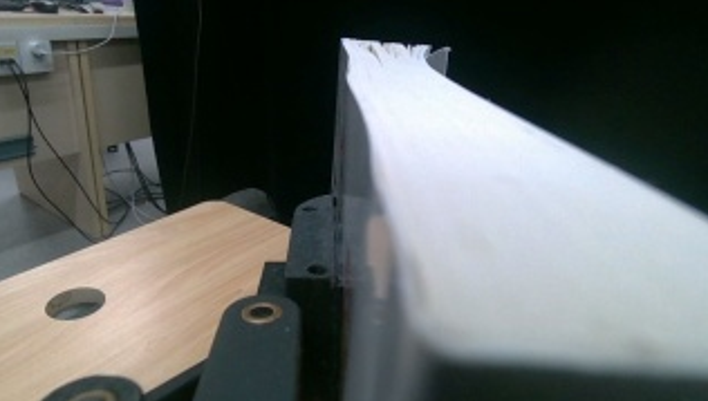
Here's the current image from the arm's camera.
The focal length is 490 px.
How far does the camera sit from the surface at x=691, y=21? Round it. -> That's 3ft.
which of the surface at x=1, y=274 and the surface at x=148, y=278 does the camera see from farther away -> The surface at x=1, y=274 is farther.
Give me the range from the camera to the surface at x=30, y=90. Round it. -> 4ft from the camera.
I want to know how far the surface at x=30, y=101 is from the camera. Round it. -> The surface at x=30, y=101 sits about 4ft away.
